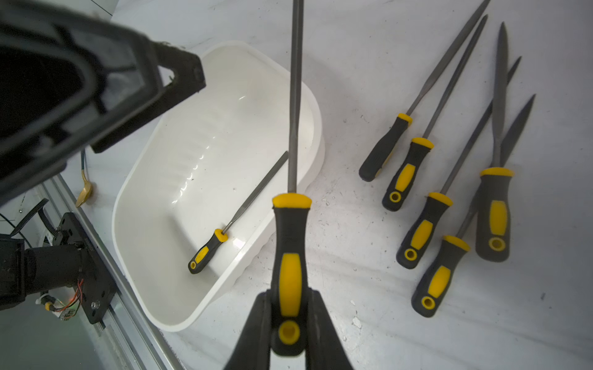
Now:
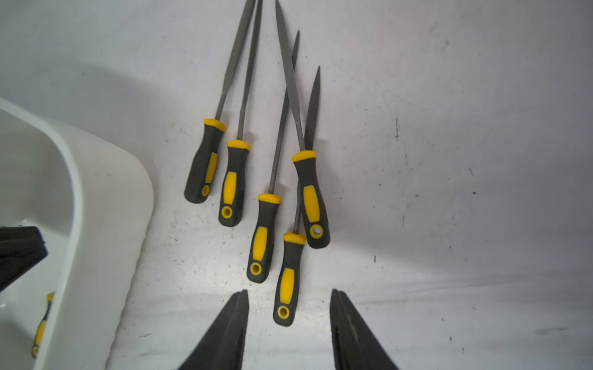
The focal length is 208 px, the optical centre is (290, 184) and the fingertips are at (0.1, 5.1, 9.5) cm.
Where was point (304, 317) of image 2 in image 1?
[439, 317]
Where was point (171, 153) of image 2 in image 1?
[346, 133]
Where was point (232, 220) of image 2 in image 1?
[398, 205]
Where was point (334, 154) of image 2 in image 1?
[526, 181]
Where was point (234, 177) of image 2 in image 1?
[412, 170]
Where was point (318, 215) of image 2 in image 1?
[503, 230]
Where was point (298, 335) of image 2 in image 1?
[425, 331]
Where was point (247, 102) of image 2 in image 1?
[442, 109]
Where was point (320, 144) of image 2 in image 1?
[512, 167]
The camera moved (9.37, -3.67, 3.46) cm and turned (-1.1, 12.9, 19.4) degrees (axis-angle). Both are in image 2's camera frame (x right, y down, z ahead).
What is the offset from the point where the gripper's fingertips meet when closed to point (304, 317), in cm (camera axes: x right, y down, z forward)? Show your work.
Same point in image 1: (439, 317)
Lens distortion: small
With the camera's turn undone = (439, 317) rotated by (1.1, -12.9, -19.4) degrees = (405, 253)
Parallax in x = 405 - 304 = 101 px
Pixels from centre = 405 - 290 = 115 px
Depth = (focal length · move right - pixels from centre · move ahead) / parallax = (208 · 9.37 - 115 · 3.46) / 101 = (1948.96 - 397.9) / 101 = 1551.06 / 101 = 15.4 cm
Right of the camera ≈ 1.0 cm
Down from the camera ≈ 9.2 cm
From the fingertips = (right, down, depth) - fingertips = (1.0, 9.2, 15.4) - (0.1, 5.1, 9.5) = (0.9, 4.1, 5.9) cm
Between the fingers? no
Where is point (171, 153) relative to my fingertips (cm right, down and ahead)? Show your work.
Same point in image 1: (346, 133)
Lens distortion: small
With the camera's turn undone = (346, 133) rotated by (1.1, -12.9, -19.4) degrees = (279, 122)
Parallax in x = 279 - 171 = 108 px
Pixels from centre = 279 - 290 = -11 px
Depth = (focal length · move right - pixels from centre · move ahead) / parallax = (208 · 9.37 - (-11) · 3.46) / 108 = (1948.96 - (-38.06)) / 108 = 1987.02 / 108 = 18.4 cm
Right of the camera = (x - centre x) · depth / focal length = (171 - 290) · 18.4 / 208 = -10.5 cm
Down from the camera = (y - centre y) · depth / focal length = (153 - 184) · 18.4 / 208 = -2.7 cm
From the fingertips = (right, down, depth) - fingertips = (-10.5, -2.7, 18.4) - (0.1, 5.1, 9.5) = (-10.6, -7.8, 8.9) cm
Between the fingers? no
